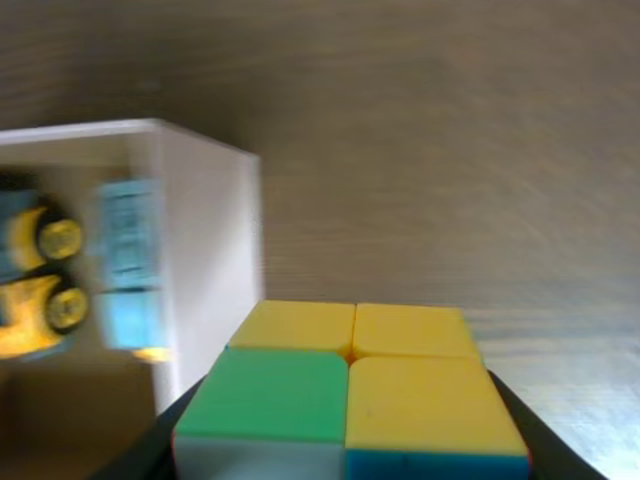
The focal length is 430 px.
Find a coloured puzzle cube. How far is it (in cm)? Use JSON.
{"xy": [292, 418], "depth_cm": 6.4}
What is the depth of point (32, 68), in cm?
28.1
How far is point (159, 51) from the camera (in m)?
0.264
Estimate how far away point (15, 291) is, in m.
0.238
